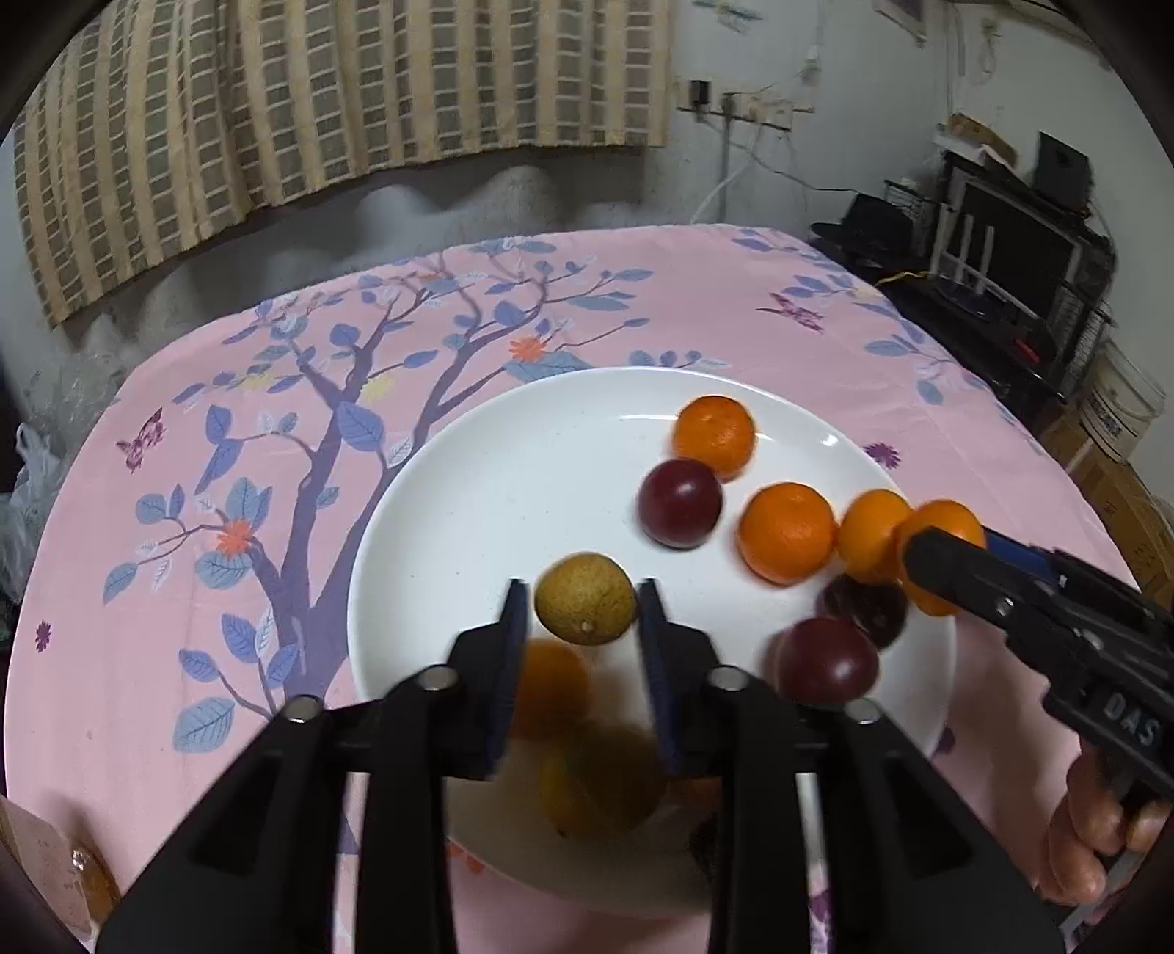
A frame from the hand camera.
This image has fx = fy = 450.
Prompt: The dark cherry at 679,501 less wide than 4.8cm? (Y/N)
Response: Y

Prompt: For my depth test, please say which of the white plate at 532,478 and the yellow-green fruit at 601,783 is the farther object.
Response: the white plate

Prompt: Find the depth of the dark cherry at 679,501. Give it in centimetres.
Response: ~18.4cm

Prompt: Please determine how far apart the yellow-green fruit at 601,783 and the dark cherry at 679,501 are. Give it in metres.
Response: ~0.115m

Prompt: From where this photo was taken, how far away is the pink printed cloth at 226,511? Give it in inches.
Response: ~8.3in

